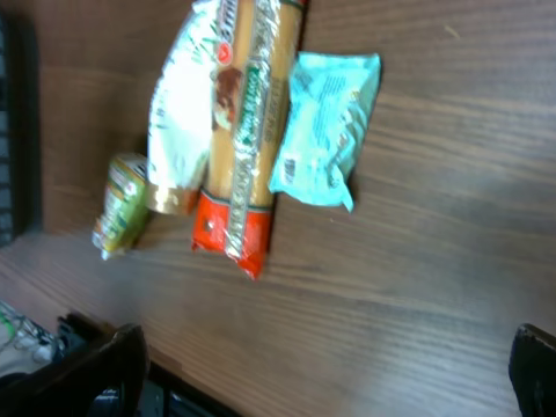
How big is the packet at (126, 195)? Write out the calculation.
Real span: about 12.9 cm
Edge pixels: (111, 256), (137, 154)
Span in the image = sqrt((137 - 111)^2 + (256 - 154)^2) = 105 px
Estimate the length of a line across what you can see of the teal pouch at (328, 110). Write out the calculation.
Real span: about 12.7 cm
Edge pixels: (310, 204), (339, 56)
Span in the image = sqrt((339 - 310)^2 + (204 - 56)^2) = 151 px
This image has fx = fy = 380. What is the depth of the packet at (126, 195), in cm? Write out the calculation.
Depth = focal length * real span / span in the image = 380 * 12.9 / 105 = 46.7 cm
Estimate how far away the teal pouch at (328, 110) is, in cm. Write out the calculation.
Depth = focal length * real span / span in the image = 380 * 12.7 / 151 = 32.0 cm
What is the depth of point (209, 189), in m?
0.366
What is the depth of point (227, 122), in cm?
34.0
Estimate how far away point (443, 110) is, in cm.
28.8
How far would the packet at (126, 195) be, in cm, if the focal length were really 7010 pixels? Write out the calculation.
Depth = focal length * real span / span in the image = 7010 * 12.9 / 105 = 861.2 cm
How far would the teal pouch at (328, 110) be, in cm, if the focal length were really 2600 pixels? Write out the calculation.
Depth = focal length * real span / span in the image = 2600 * 12.7 / 151 = 218.7 cm
